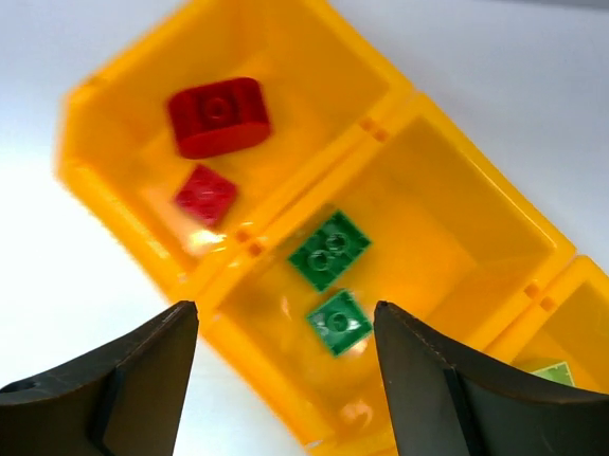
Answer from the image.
Seen from the wrist camera, is moving the dark green brick at (337,243) toward the tiny red brick at (219,119) a move to the right or to the left?
Answer: left
To get the dark green brick at (337,243) onto the tiny red brick at (219,119), is the required image direction down or up?
Answer: up
